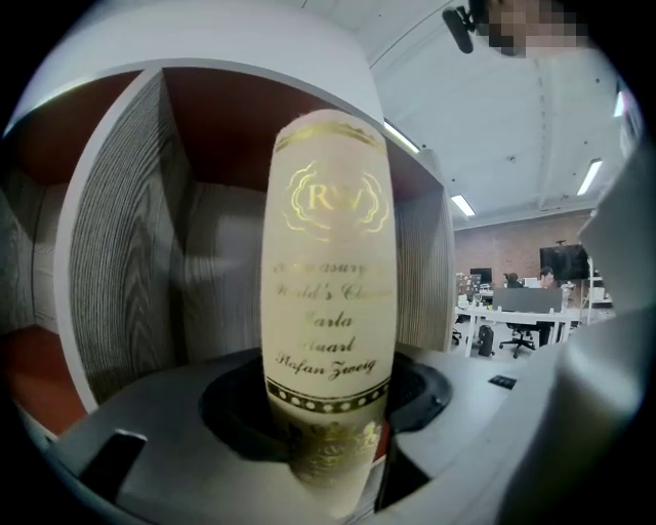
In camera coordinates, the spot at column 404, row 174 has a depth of 13.0cm.
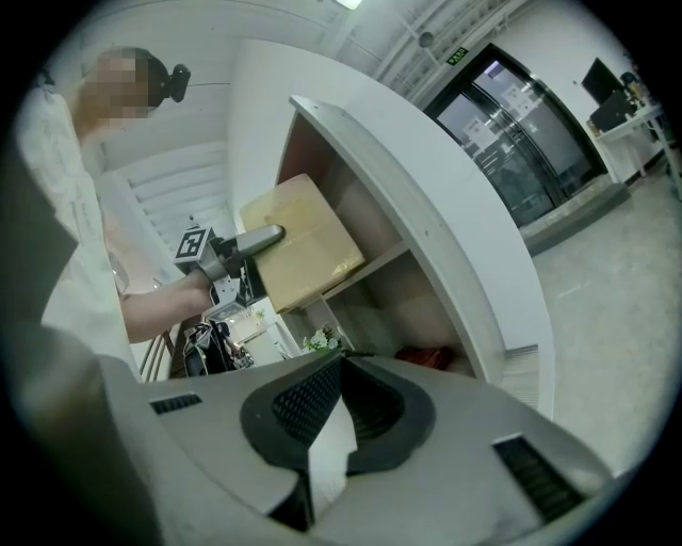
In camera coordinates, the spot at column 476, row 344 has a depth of 14.7cm.
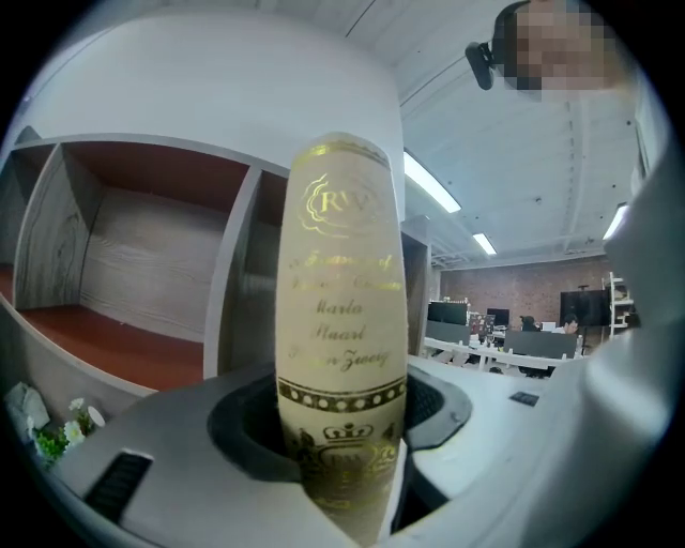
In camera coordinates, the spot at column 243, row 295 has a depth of 22.2cm.
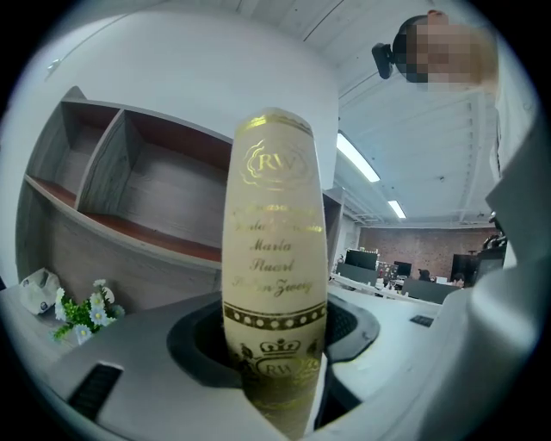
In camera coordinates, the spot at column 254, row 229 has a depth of 6.0cm.
